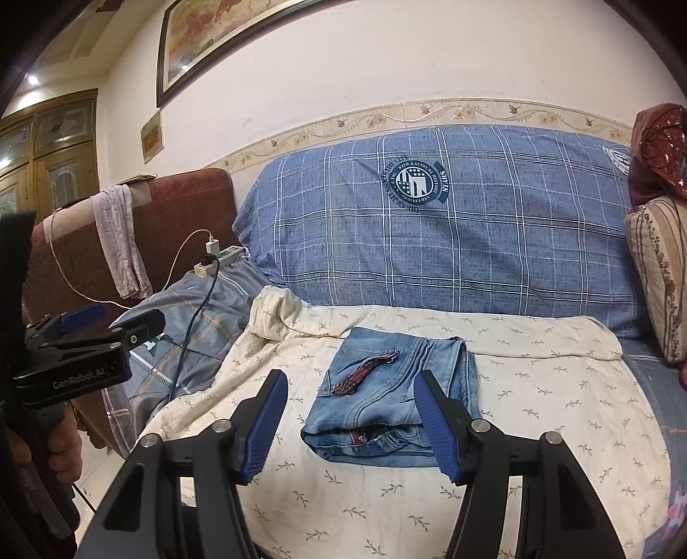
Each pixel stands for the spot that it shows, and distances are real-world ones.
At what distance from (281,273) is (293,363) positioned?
289 millimetres

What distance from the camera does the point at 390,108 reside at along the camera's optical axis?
69.3 cm

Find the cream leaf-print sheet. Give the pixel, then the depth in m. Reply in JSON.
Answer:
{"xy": [536, 395], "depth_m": 0.294}

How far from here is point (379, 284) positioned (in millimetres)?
599

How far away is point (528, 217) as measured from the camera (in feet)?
1.464

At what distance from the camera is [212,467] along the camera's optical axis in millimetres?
60

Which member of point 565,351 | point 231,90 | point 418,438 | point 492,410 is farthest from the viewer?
point 231,90

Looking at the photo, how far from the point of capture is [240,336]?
0.534 meters

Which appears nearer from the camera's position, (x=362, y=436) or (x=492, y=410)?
(x=362, y=436)

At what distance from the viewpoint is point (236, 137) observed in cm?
93.8

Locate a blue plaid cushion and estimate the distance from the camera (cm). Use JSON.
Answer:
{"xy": [429, 237], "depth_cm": 54.4}

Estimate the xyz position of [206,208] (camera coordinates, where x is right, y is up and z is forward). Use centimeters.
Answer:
(-58.5, 38.9, 92.9)

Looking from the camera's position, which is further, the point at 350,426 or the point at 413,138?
the point at 413,138

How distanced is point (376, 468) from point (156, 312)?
10.97 inches

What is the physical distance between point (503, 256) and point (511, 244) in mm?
35

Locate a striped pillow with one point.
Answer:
[657, 275]

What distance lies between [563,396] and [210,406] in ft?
1.874

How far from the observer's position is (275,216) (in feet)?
2.287

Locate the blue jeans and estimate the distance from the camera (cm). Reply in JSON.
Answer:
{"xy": [386, 400], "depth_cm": 28.2}

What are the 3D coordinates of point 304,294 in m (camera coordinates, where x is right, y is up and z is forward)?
(-0.112, 0.023, 0.679)

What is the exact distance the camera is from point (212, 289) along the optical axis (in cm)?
59.2
